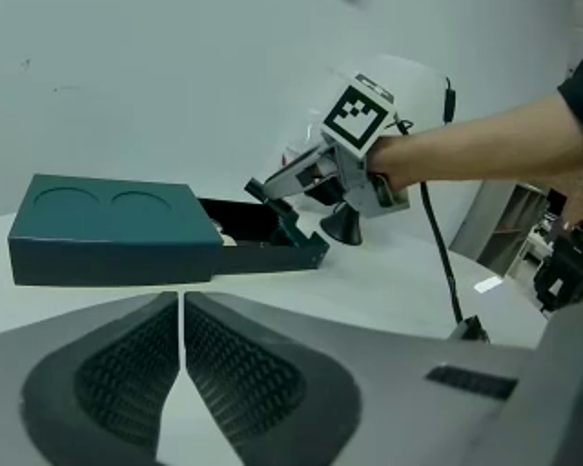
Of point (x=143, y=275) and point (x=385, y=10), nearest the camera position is point (x=143, y=275).
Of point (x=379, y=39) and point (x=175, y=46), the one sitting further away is point (x=379, y=39).
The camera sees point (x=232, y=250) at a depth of 37 centimeters.
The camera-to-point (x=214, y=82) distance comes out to 42 centimeters.
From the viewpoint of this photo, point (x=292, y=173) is 36 centimeters away.
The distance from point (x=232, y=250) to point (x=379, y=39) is 55 centimeters.
